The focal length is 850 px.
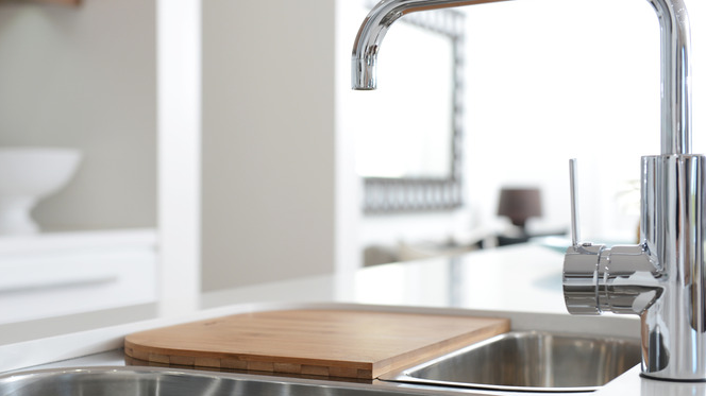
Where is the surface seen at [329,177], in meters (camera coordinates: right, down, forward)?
(-0.10, -0.09, 3.65)

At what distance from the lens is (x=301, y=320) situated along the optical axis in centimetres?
105

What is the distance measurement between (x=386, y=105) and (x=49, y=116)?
8.42 ft

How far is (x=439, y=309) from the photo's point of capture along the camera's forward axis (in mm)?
1112

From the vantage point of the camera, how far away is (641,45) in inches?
238

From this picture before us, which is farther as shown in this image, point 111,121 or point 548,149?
point 548,149

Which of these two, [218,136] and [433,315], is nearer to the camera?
[433,315]

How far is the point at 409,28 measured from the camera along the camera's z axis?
5358mm

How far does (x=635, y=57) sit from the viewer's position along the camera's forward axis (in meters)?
6.08

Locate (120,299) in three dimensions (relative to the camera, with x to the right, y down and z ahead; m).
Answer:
(-0.72, 0.32, 2.62)

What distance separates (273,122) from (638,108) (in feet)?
11.1

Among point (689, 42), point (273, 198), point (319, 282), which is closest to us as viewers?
point (689, 42)

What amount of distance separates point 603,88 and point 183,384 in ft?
19.4

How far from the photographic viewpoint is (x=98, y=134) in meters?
2.97

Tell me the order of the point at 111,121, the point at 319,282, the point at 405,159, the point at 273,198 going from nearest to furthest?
1. the point at 319,282
2. the point at 111,121
3. the point at 273,198
4. the point at 405,159

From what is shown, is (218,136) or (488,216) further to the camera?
(488,216)

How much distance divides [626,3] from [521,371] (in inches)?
223

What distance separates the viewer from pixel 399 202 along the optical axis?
5.20 m

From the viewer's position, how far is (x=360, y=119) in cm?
503

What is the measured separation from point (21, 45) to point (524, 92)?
429 cm

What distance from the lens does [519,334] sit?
104 cm

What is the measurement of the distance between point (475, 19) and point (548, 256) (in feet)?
15.0

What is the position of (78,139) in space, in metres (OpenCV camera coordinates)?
(-0.98, -0.21, 3.01)
